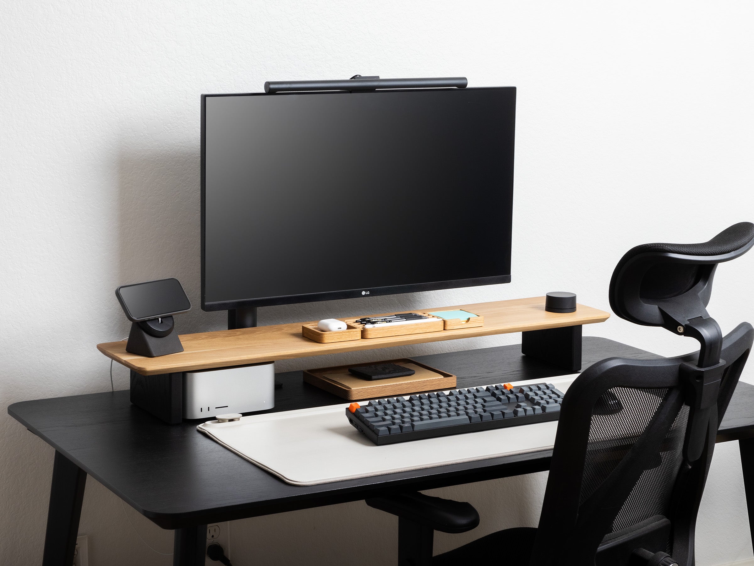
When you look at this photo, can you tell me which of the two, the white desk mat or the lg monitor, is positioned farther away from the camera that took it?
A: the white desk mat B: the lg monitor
B: the lg monitor
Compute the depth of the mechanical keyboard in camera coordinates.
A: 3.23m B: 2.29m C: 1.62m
B: 2.29m
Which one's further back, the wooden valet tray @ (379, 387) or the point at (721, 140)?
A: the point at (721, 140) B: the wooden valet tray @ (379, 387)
A: the point at (721, 140)
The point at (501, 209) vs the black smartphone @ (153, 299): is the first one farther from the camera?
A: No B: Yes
B: Yes
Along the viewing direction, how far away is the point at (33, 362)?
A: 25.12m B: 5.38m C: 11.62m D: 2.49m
D: 2.49m
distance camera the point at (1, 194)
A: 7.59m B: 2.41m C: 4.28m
B: 2.41m
